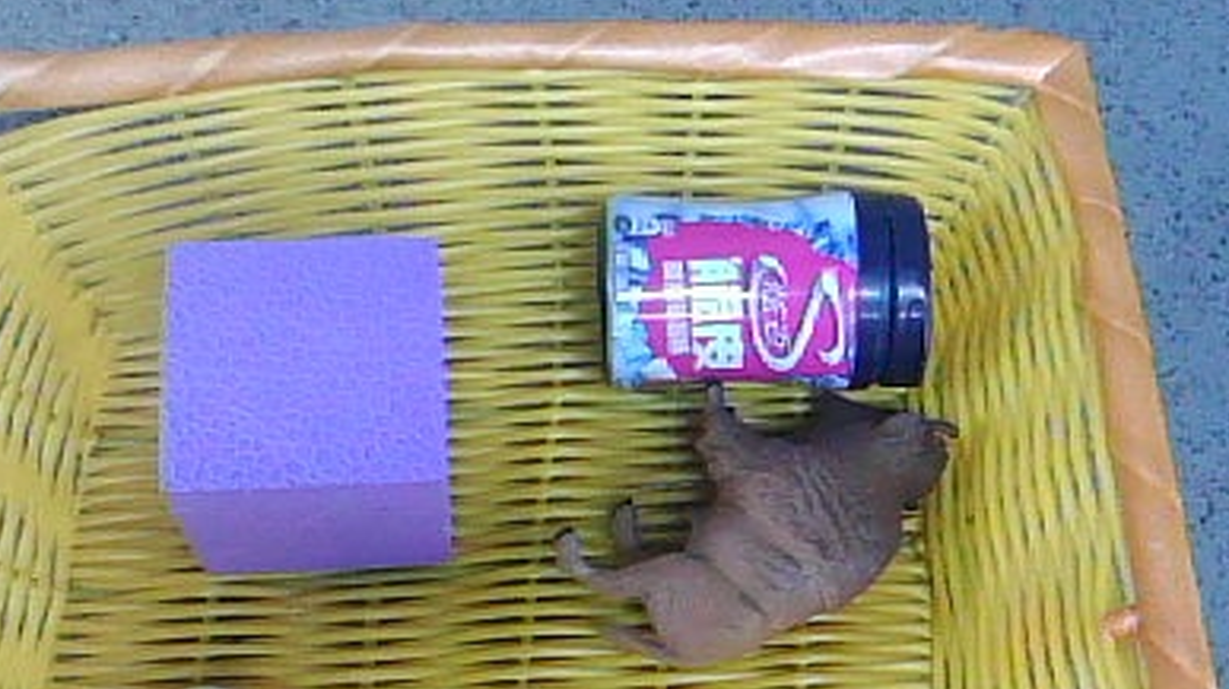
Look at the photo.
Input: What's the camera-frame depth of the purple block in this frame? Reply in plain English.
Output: Around 34.1 cm.
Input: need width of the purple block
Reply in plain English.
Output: About 6.0 cm across.
